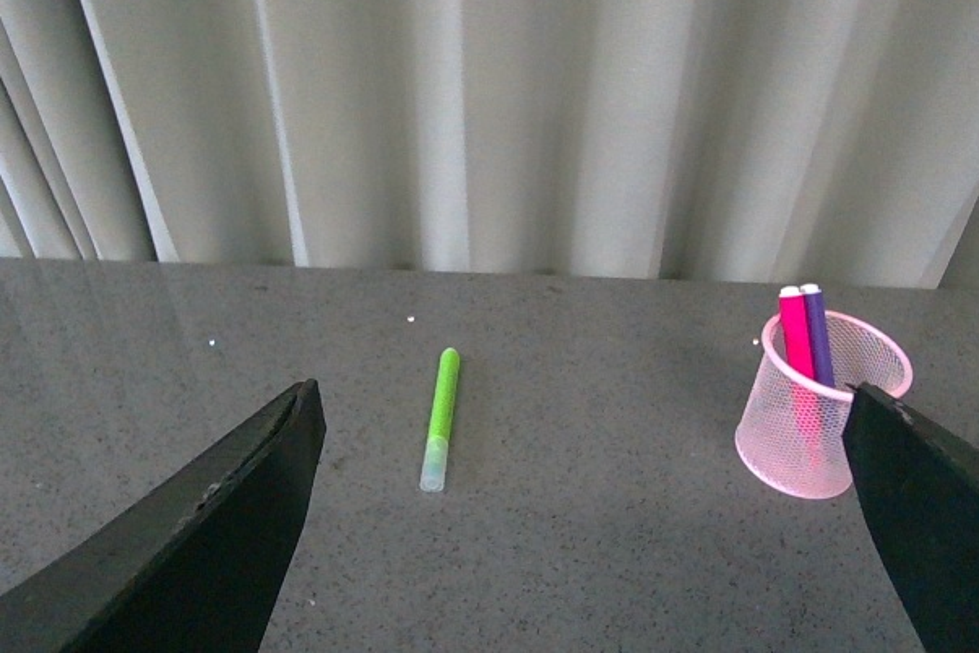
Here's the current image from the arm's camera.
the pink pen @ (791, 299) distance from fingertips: 328 mm
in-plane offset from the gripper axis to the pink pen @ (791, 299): 156 mm to the right / 140 mm down
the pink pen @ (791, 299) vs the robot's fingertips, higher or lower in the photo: higher
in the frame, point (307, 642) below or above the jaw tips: below
